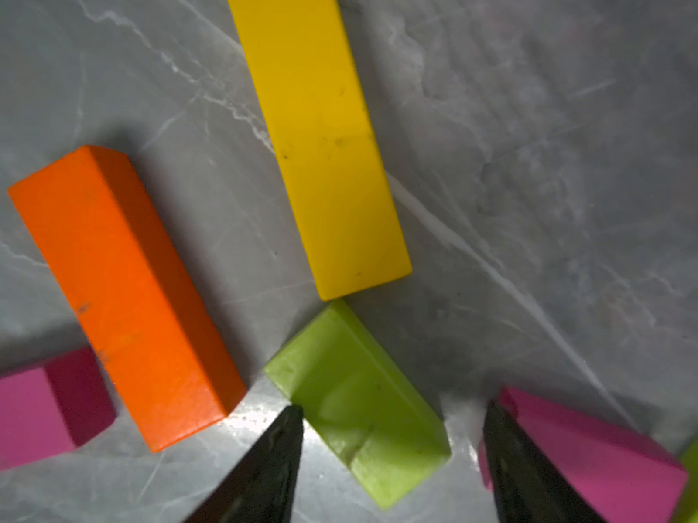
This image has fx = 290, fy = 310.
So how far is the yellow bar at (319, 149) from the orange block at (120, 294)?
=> 8 cm.
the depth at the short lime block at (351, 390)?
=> 9 cm.
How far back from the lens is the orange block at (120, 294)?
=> 9 cm.
